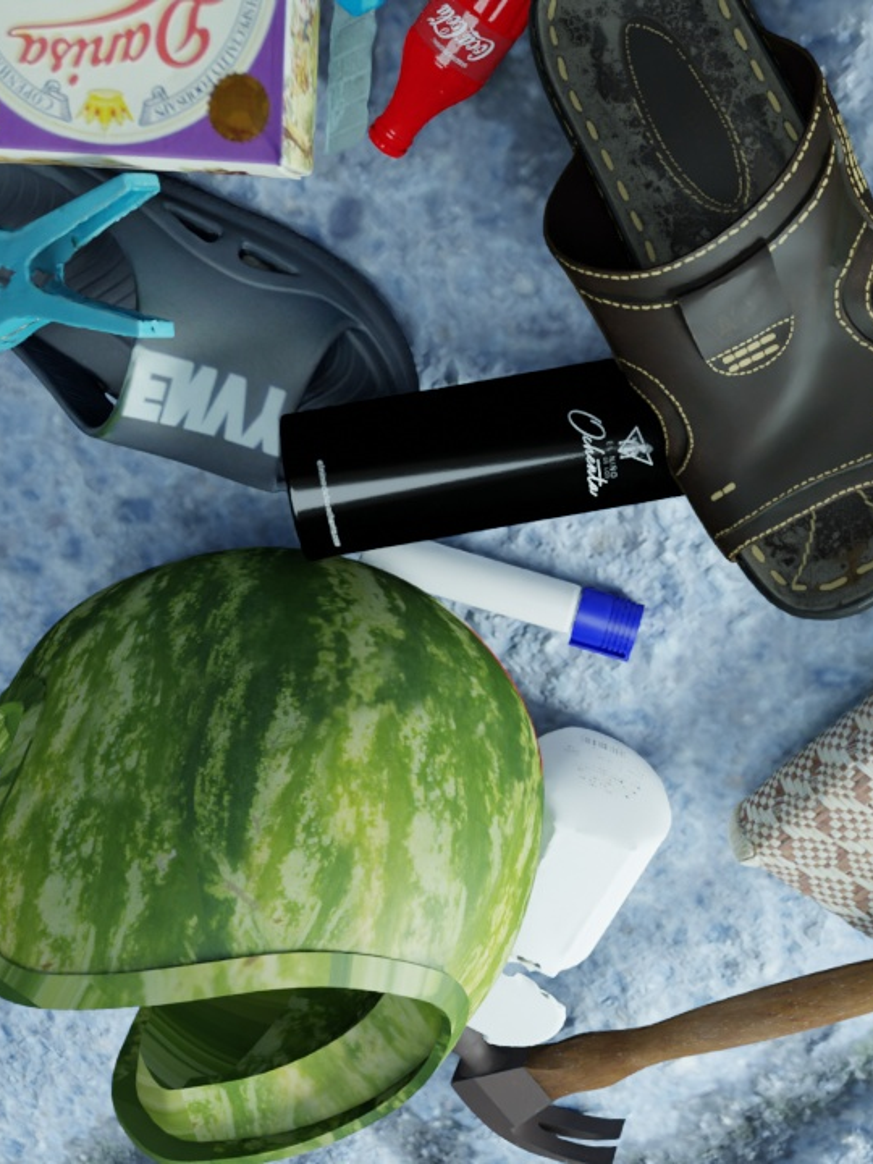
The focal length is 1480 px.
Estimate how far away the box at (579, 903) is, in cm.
73.0
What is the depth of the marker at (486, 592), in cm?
69.1
